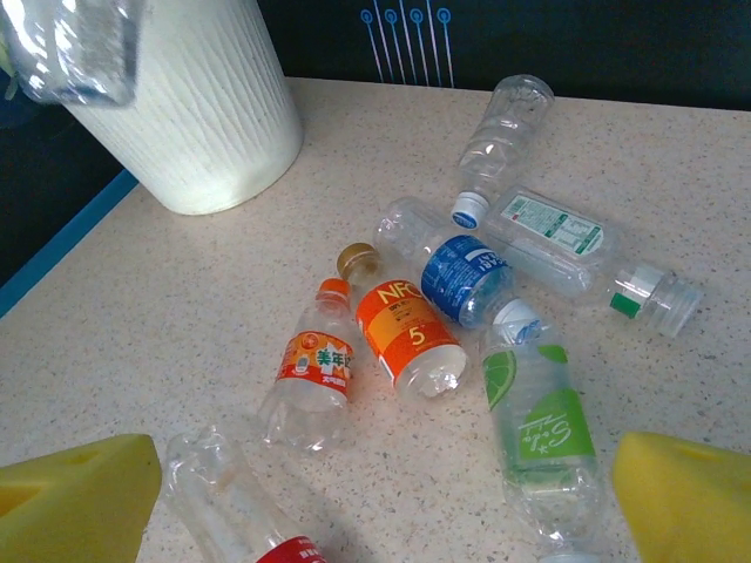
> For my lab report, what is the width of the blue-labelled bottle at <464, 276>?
About 59 mm.
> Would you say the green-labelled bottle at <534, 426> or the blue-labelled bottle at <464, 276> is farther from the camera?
The blue-labelled bottle.
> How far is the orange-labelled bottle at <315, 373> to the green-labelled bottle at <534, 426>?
About 155 mm.
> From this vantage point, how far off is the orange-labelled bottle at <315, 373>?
About 338 mm.
